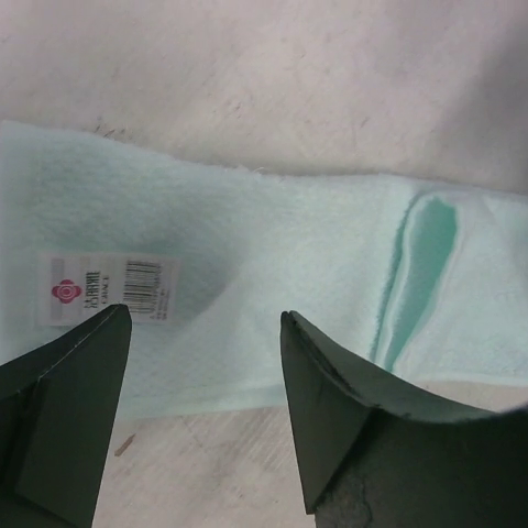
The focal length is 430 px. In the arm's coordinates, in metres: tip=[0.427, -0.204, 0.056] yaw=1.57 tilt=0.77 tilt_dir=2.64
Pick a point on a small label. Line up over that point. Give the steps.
Small label: pixel (79, 283)
Going straight down, the gripper lands at: (170, 291)
Error right in the picture ≈ -0.037 m
Error up in the picture ≈ 0.009 m
Picture right, in the arm's axes = (cos(yaw), sin(yaw)) = (cos(1.57), sin(1.57)) = (0.001, 1.000)
Picture up, in the arm's axes = (-sin(yaw), cos(yaw)) = (-1.000, 0.001)
Move = error right × picture right + error up × picture up = -0.037 × (0.001, 1.000) + 0.009 × (-1.000, 0.001) = (-0.009, -0.037) m
New position = tip + move = (0.427, -0.204) + (-0.009, -0.037) = (0.418, -0.241) m
Length of the move = √((-0.009)² + (-0.037)²) = 0.038 m
Lined up before moving (within 0.02 m)? 0.038 ≥ 0.02, so no
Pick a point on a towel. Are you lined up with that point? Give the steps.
Towel: pixel (429, 277)
Going straight down, the gripper lands at: (170, 291)
Error right in the picture ≈ 0.145 m
Error up in the picture ≈ -0.006 m, ignoring height (the point only appears above the landing spot because of the viewpoint)
Picture right, in the arm's axes = (cos(yaw), sin(yaw)) = (cos(1.57), sin(1.57)) = (0.001, 1.000)
Picture up, in the arm's axes = (-sin(yaw), cos(yaw)) = (-1.000, 0.001)
Move = error right × picture right + error up × picture up = 0.145 × (0.001, 1.000) + (-0.006) × (-1.000, 0.001) = (0.006, 0.145) m
New position = tip + move = (0.427, -0.204) + (0.006, 0.145) = (0.433, -0.059) m
Length of the move = √(0.006² + 0.145²) = 0.145 m
Lined up (within 0.02 m)? 0.145 ≥ 0.02, so no
